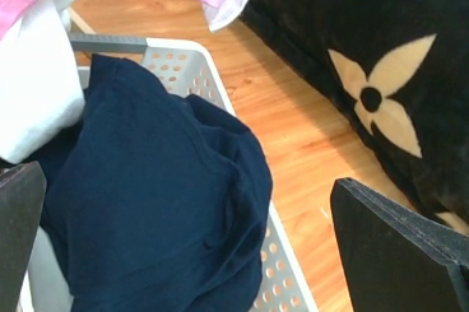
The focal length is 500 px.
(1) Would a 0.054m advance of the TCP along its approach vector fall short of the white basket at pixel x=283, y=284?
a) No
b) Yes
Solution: b) Yes
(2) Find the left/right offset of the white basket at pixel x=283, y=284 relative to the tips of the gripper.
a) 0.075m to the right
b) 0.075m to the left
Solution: a) 0.075m to the right
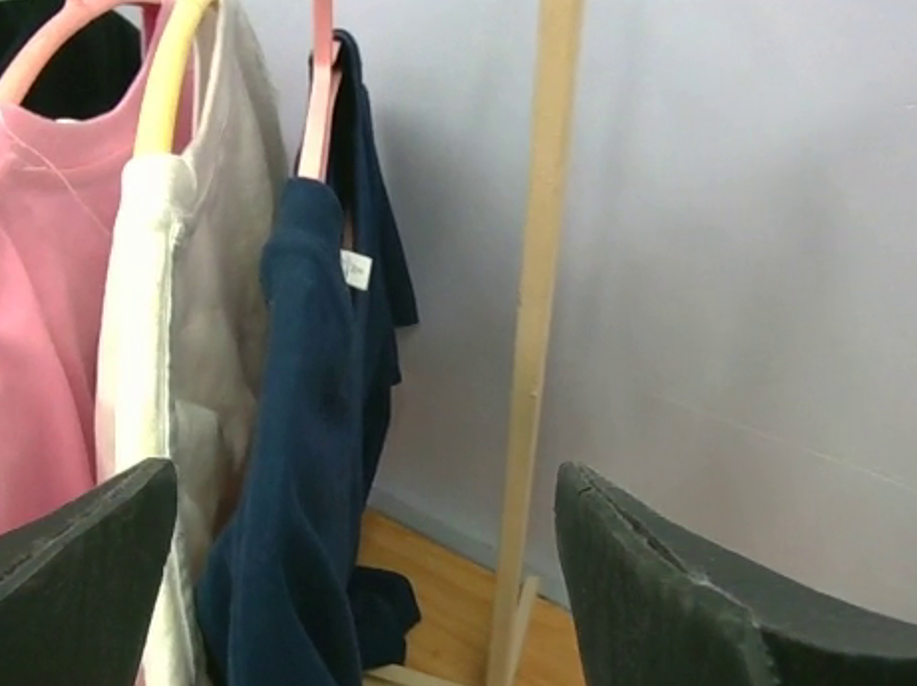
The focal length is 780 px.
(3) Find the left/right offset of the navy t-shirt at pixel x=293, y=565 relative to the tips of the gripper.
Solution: 0.019m to the left
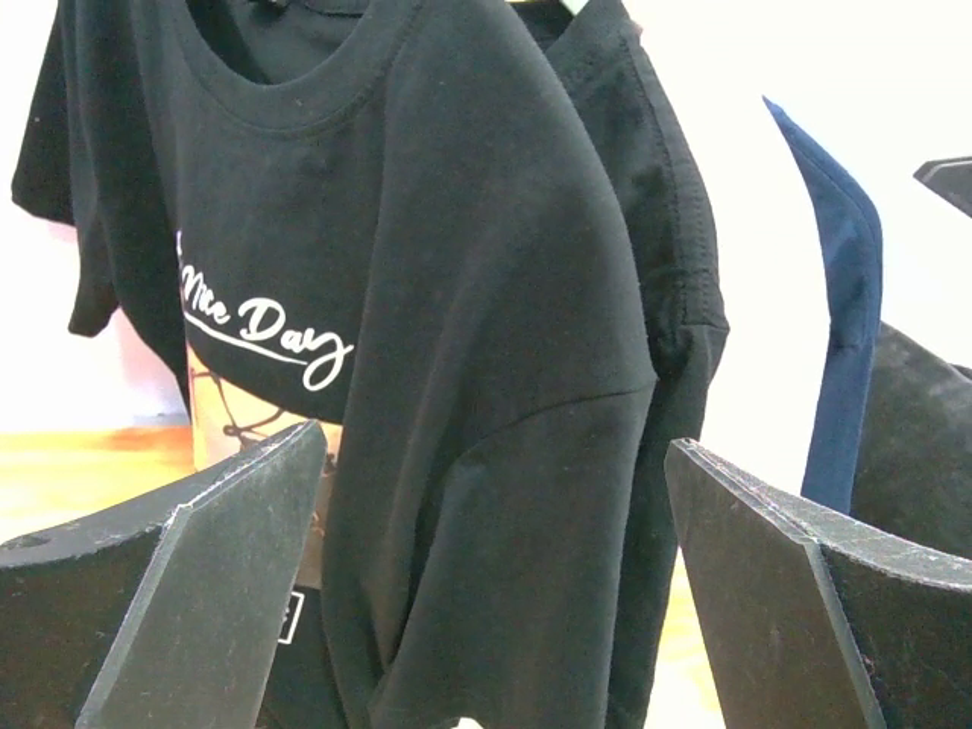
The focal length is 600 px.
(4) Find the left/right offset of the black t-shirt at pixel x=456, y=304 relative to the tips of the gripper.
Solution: 0.014m to the left
